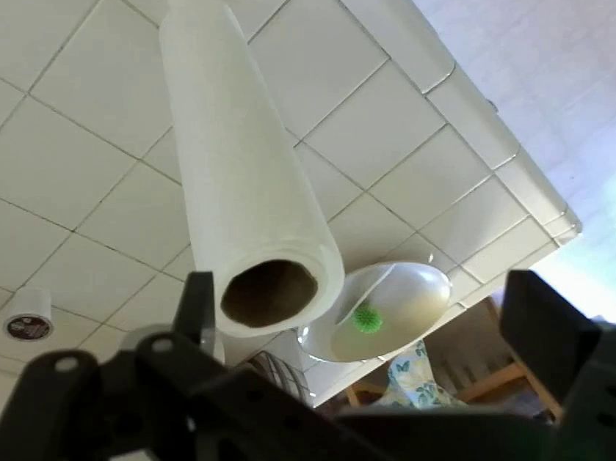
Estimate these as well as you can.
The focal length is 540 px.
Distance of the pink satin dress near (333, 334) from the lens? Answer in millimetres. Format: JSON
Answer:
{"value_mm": null}
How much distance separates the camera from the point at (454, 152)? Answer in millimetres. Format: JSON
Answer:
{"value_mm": 593}
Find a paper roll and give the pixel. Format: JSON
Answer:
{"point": [250, 146]}
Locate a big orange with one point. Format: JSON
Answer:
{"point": null}
